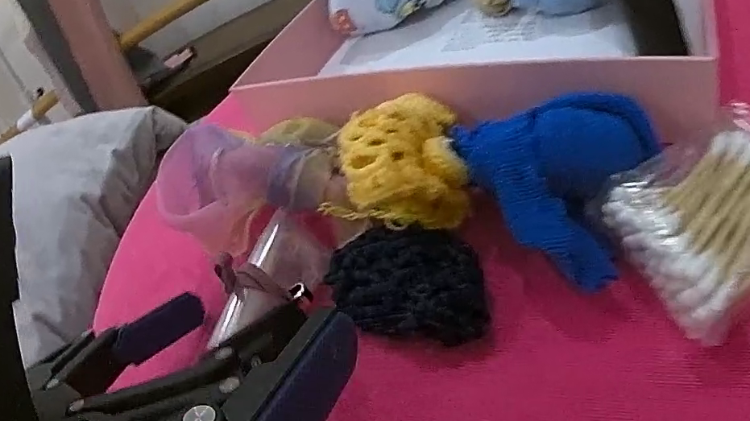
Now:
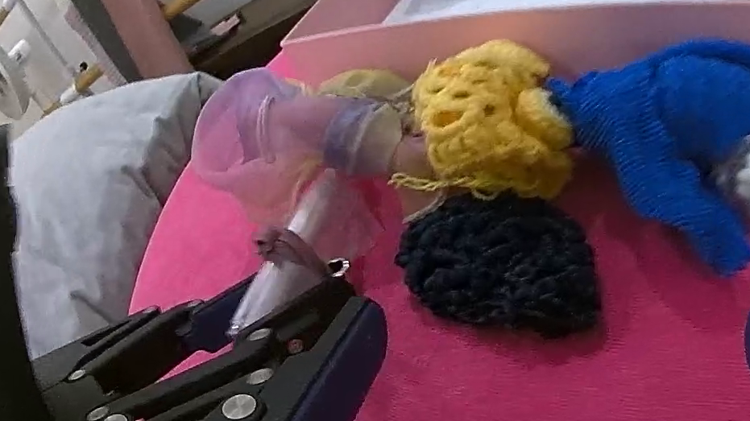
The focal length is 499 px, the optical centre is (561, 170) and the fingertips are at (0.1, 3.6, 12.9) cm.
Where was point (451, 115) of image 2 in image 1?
[366, 159]
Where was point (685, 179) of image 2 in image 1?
[552, 212]
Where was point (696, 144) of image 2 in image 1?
[565, 183]
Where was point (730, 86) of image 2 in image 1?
[597, 133]
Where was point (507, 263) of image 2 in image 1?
[411, 282]
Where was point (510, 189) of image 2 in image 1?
[416, 221]
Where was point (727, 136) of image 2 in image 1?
[593, 175]
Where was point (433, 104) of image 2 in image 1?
[352, 150]
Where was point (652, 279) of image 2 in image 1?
[535, 296]
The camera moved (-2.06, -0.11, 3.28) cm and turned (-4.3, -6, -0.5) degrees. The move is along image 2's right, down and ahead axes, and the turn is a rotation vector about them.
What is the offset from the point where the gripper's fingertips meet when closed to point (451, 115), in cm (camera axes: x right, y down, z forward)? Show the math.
Match in image 1: (366, 159)
Lens distortion: too large to triangulate
Depth ≈ 15.4 cm
Right of the camera = (x − centre x) × depth / focal length = (451 − 561) × 15.4 / 499 = -3.4 cm
Down from the camera = (y − centre y) × depth / focal length = (115 − 170) × 15.4 / 499 = -1.7 cm
Offset = (right, down, depth) − fingertips = (-3.4, -1.7, 15.4) − (0.1, 3.6, 12.9) = (-3.5, -5.3, 2.5) cm
Between the fingers? no
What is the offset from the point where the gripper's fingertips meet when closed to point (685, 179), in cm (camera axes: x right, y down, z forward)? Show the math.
Match in image 1: (552, 212)
Lens distortion: small
Without the rotation = (552, 212) rotated by (4.3, 6, 0.5) degrees = (604, 175)
Shift in x = 604 − 685 = -81 px
Pixels from centre = 604 − 561 = 43 px
Depth = (focal length × move right − pixels from centre × move ahead) / shift = (499 × (-2.06) − 43 × 3.28) / (-81) = (-1027.94 − 141.04) / (-81) = -1168.98 / (-81) = 14.4 cm
Right of the camera = (x − centre x) × depth / focal length = (685 − 561) × 14.4 / 499 = 3.6 cm
Down from the camera = (y − centre y) × depth / focal length = (179 − 170) × 14.4 / 499 = 0.3 cm
Offset = (right, down, depth) − fingertips = (3.6, 0.3, 14.4) − (0.1, 3.6, 12.9) = (3.5, -3.3, 1.5) cm
Between the fingers? no
